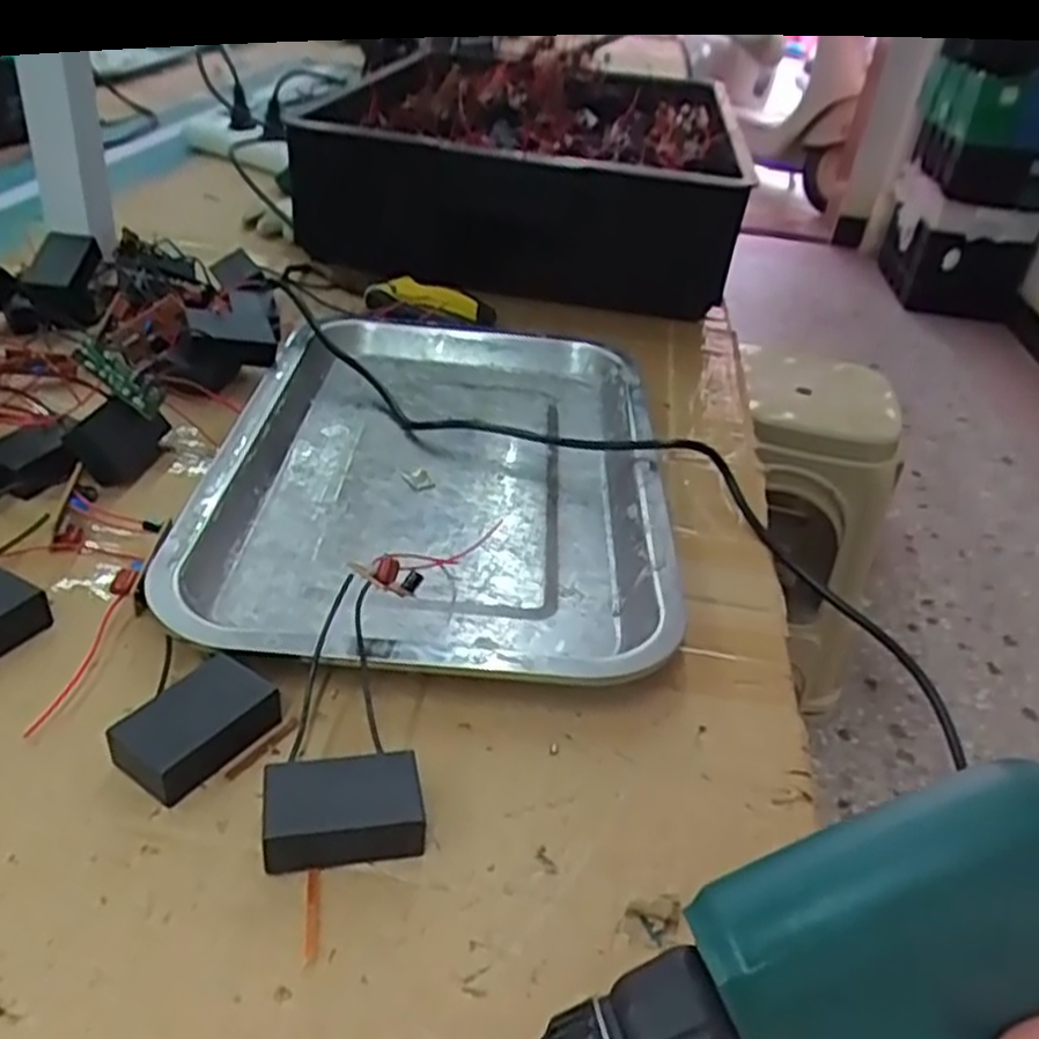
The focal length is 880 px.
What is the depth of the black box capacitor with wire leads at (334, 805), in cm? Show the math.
Edges: (262, 823), (423, 802)
Real size ≈ 5.0 cm
Apparent size = √((423 - 262)² + (823 - 802)²) = 162 px
Distance from the camera = focal length × real size / apparent size = 880 × 5.0 / 162 = 27.2 cm
